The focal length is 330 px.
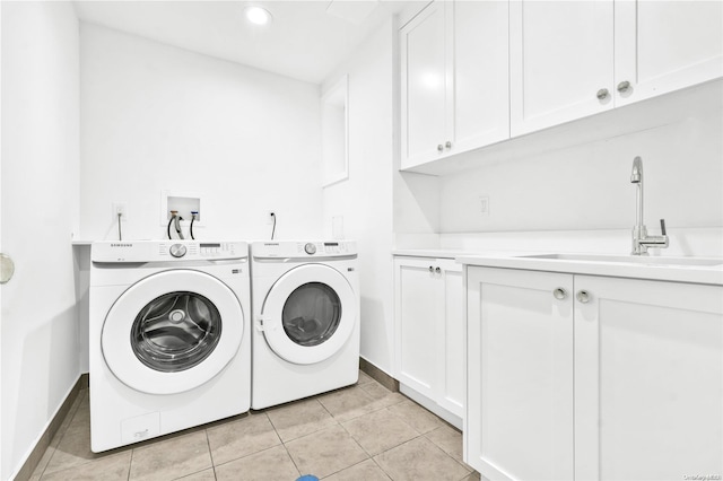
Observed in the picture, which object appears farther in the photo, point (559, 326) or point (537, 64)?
point (537, 64)

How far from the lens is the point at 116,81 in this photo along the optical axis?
220 cm

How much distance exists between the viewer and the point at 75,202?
6.54 ft

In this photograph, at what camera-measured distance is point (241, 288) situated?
1.71 m

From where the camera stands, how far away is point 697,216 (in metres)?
1.19

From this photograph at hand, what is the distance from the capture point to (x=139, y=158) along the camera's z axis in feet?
7.40

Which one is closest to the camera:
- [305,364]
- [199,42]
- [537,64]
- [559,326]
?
[559,326]

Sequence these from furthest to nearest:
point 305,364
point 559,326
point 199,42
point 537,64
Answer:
1. point 199,42
2. point 305,364
3. point 537,64
4. point 559,326

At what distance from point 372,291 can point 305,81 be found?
1.92 m

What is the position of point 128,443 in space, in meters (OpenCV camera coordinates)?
(-1.02, 0.89, 1.45)

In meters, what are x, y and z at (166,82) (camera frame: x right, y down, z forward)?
(-1.38, -1.12, 2.35)

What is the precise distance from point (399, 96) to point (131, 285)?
70.0 inches

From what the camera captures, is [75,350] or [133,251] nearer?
[133,251]

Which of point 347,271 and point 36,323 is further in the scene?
point 347,271

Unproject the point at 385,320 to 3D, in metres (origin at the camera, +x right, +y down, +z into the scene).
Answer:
(0.16, 0.51, 2.12)

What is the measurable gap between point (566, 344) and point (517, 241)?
90 centimetres

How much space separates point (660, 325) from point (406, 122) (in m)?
1.60

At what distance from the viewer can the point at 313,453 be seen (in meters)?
1.45

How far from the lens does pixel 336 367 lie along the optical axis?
6.48 ft

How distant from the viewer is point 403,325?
1948mm

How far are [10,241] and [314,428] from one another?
1.45 metres

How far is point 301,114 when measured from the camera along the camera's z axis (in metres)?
2.85

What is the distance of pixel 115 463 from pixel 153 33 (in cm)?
250
